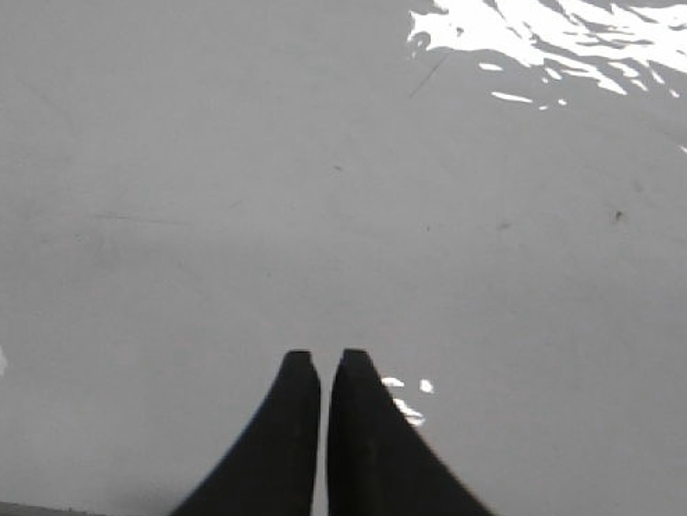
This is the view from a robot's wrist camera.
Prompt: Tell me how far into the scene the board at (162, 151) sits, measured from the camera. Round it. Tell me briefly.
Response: It's 20 centimeters away.

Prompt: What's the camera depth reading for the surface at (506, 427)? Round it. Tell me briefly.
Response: 19 centimeters or so.

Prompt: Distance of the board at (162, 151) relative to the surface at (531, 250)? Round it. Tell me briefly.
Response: It comes to 11 centimeters.

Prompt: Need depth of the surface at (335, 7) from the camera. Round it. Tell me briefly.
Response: Somewhere near 21 centimeters.

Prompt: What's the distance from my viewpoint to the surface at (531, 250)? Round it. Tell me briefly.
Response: Estimated at 19 centimeters.

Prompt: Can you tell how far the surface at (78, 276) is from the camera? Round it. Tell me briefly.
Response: Its depth is about 19 centimeters.

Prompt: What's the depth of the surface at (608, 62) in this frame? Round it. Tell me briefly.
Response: I'd say 20 centimeters.

